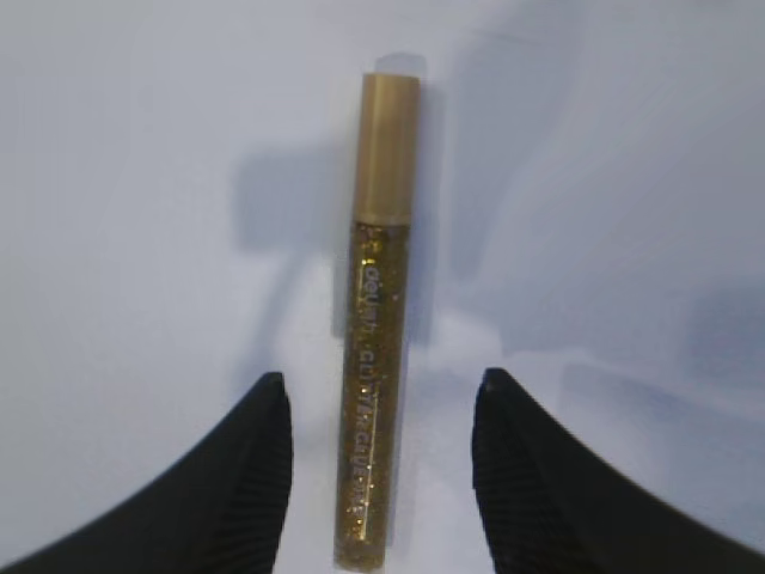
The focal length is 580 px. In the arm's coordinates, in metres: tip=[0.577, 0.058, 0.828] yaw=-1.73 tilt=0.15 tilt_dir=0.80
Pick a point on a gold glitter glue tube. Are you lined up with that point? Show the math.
Gold glitter glue tube: at (377, 360)
Where the gripper would land: (386, 351)
Offset right in the picture ≈ -0.003 m
Offset up in the picture ≈ -0.002 m
Picture right, in the arm's axes = (cos(yaw), sin(yaw)) = (cos(-1.73), sin(-1.73)) = (-0.159, -0.987)
Picture up, in the arm's axes = (-sin(yaw), cos(yaw)) = (0.987, -0.159)
Move = offset right · picture right + offset up · picture up = -0.003 · (-0.159, -0.987) + (-0.002) · (0.987, -0.159) = (-0.001, 0.003) m
New position = tip + move = (0.577, 0.058) + (-0.001, 0.003) = (0.576, 0.061) m
Distance to move = √((-0.001)² + 0.003²) = 0.003 m
Lined up (within 0.02 m)? 0.003 < 0.02, so yes
